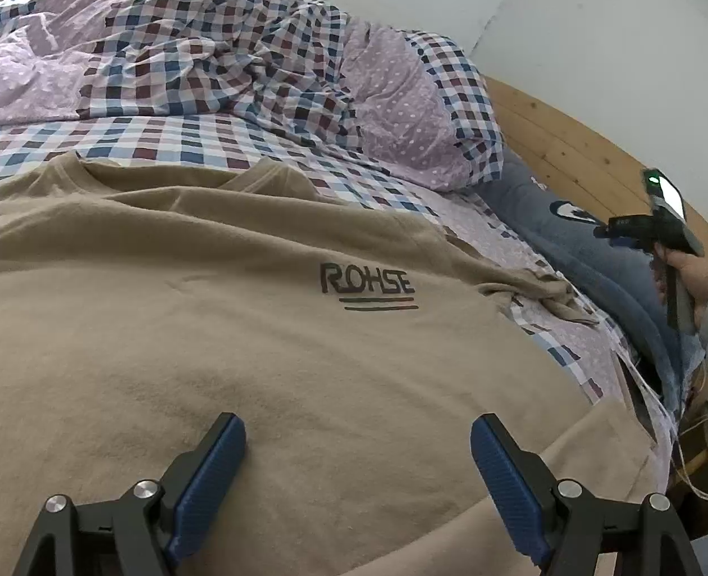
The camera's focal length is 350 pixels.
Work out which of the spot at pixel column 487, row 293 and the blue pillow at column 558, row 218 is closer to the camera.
The spot at pixel column 487, row 293
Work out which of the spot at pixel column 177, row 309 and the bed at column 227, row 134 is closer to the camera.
The spot at pixel column 177, row 309
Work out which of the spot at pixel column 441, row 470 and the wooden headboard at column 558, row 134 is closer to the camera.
The spot at pixel column 441, row 470
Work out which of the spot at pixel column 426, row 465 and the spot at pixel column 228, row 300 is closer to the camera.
The spot at pixel column 426, row 465
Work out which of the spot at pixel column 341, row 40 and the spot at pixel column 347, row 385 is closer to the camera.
The spot at pixel column 347, row 385
